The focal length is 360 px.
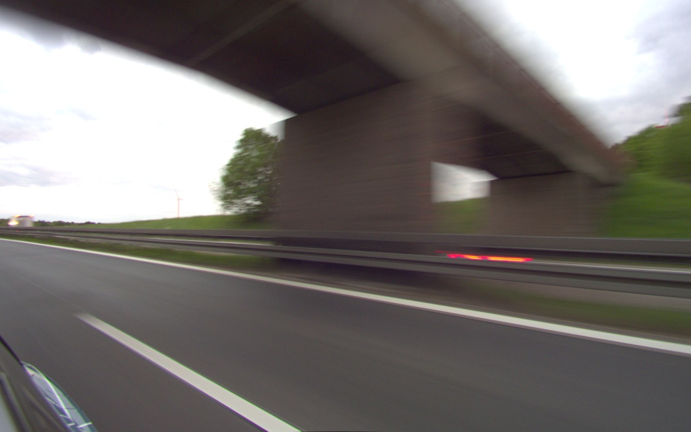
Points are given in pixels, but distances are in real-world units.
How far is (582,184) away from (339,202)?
591 inches

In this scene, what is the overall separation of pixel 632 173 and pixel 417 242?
88.2ft

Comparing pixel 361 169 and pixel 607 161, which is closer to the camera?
pixel 361 169

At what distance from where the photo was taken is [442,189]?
24.6 ft

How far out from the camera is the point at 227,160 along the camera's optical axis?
4329 cm

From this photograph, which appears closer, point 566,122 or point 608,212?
point 566,122

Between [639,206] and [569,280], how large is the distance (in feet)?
68.0

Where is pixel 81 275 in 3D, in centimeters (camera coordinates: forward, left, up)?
(974, 702, -161)

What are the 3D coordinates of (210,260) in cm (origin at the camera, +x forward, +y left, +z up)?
(1241, 448, -153)

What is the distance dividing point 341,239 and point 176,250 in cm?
892

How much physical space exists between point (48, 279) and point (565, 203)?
2113 centimetres

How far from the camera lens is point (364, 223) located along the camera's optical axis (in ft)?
27.8

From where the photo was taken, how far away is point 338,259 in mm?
8175

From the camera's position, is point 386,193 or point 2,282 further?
point 2,282

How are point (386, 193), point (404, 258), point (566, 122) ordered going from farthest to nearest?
point (566, 122), point (386, 193), point (404, 258)

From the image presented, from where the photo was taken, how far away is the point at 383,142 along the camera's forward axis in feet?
27.1

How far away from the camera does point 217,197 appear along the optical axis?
1589 inches

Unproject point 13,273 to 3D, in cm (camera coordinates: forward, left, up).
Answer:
(1054, 960, -167)

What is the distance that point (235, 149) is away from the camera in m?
41.4

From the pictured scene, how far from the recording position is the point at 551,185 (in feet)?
61.6

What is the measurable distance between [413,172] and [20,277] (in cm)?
1067

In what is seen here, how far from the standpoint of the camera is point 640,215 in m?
20.0

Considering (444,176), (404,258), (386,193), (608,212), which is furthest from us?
(608,212)
